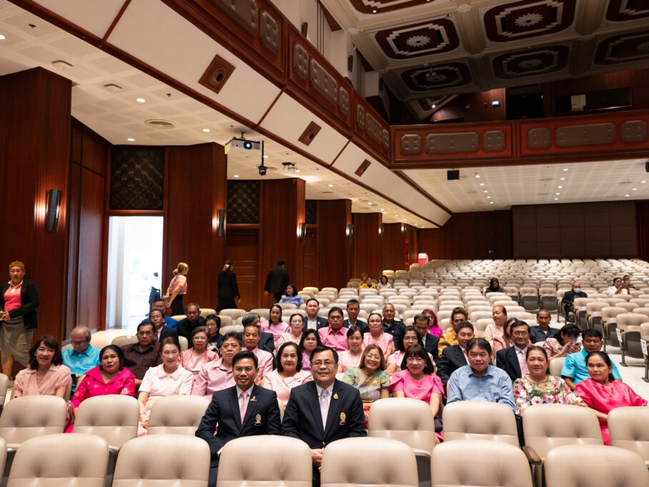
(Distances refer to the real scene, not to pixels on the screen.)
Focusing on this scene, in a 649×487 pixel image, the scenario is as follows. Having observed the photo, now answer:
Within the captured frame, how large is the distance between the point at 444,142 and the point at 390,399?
10.8 meters

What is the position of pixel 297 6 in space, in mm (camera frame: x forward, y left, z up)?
(9035, 505, 4467)

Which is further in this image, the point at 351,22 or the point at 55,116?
the point at 351,22

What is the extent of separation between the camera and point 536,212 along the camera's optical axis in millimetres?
22308

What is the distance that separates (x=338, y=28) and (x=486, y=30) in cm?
409

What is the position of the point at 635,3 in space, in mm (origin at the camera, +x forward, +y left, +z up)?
(11756, -7557, 5845)

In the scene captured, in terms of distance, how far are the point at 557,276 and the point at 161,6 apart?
44.8 feet

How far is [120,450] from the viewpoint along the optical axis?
2.50m

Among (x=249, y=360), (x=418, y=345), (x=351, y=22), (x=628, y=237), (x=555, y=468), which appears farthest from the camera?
(x=628, y=237)

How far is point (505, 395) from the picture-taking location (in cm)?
369

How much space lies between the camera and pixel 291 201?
11970 mm

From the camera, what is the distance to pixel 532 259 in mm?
21710

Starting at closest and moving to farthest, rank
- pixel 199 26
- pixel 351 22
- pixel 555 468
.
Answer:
pixel 555 468
pixel 199 26
pixel 351 22

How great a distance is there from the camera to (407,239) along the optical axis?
2451 cm

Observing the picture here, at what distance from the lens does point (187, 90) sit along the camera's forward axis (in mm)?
5958

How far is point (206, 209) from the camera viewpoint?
28.5 ft

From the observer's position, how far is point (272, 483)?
243 centimetres

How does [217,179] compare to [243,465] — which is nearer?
[243,465]

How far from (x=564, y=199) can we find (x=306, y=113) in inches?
640

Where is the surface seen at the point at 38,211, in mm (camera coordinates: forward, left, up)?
(5494, 3284, 370)

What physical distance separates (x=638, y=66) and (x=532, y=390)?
15068mm

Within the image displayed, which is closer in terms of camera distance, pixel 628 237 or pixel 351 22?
pixel 351 22

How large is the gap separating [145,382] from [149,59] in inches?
135
